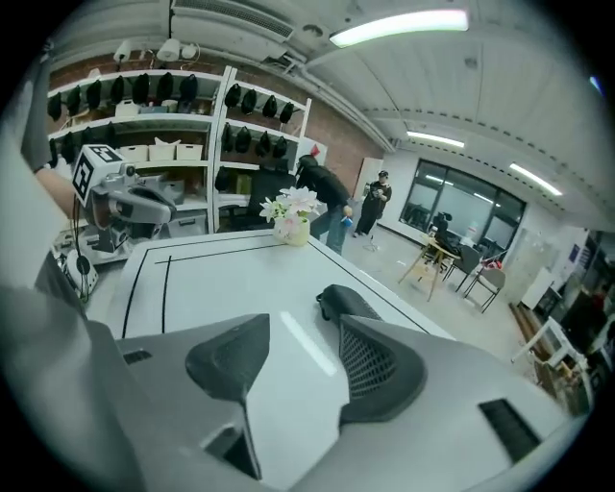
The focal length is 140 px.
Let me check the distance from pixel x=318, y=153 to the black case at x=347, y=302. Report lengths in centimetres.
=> Approximately 227 centimeters
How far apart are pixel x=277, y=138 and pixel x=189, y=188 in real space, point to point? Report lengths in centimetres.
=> Approximately 119 centimeters
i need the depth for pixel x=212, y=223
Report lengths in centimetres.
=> Approximately 141 centimeters
